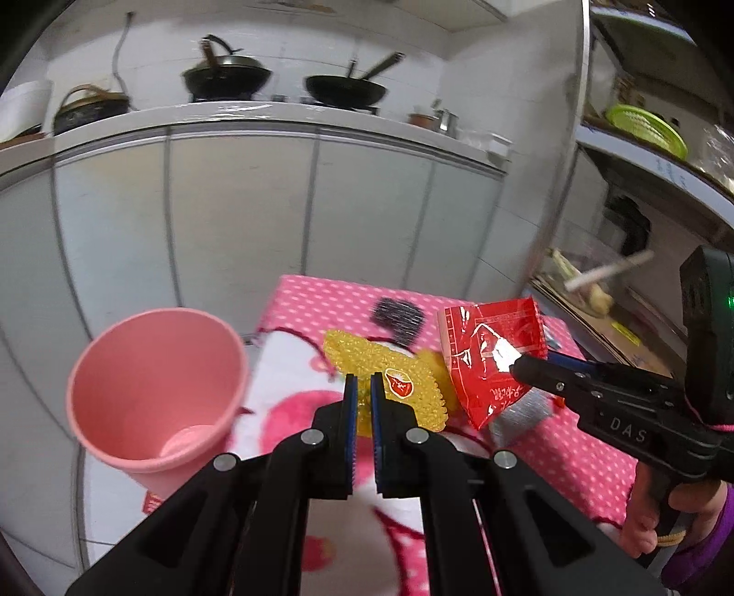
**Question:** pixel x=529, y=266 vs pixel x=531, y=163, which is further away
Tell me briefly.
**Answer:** pixel x=531, y=163

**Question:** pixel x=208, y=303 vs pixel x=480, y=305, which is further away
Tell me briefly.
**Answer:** pixel x=208, y=303

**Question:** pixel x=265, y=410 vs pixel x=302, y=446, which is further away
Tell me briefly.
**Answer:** pixel x=265, y=410

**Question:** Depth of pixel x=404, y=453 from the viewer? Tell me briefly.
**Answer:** I'd say 7.5cm.

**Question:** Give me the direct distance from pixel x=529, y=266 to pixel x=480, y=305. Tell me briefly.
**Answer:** Looks like 48.1cm.

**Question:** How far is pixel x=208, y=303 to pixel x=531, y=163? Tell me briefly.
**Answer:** About 123.5cm.

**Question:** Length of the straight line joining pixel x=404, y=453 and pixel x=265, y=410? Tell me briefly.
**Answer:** My estimate is 18.8cm.

